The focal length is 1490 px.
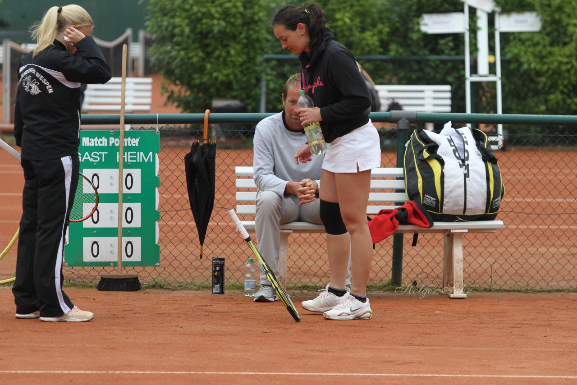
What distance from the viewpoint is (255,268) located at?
13.6 meters

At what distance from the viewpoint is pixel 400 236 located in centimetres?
1185

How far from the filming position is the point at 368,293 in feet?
38.6

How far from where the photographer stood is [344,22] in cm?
3219

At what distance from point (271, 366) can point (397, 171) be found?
4588 millimetres

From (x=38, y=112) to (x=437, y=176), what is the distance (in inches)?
133

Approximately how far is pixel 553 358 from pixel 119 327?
8.49 ft

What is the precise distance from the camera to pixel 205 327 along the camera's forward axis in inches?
351

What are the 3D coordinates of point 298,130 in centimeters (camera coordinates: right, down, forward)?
(7, -46, 1091)

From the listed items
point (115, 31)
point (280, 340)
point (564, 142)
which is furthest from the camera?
point (115, 31)

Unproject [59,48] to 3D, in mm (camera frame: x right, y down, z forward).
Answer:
(-1353, -855, 8805)

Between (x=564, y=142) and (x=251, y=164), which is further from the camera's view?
(x=564, y=142)

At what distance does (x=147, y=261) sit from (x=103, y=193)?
640 millimetres

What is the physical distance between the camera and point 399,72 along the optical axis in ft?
112

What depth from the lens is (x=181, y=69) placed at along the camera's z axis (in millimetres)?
31328

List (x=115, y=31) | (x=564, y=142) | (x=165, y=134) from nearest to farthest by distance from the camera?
(x=165, y=134) < (x=564, y=142) < (x=115, y=31)

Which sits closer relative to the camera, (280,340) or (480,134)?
(280,340)

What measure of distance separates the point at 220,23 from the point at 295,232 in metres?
19.5

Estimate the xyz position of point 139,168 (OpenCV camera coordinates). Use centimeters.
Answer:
(-118, -19, 1175)

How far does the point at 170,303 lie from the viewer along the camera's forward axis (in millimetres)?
10570

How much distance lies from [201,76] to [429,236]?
572 inches

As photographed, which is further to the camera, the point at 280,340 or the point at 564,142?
the point at 564,142

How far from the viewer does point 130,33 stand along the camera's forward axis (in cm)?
4947
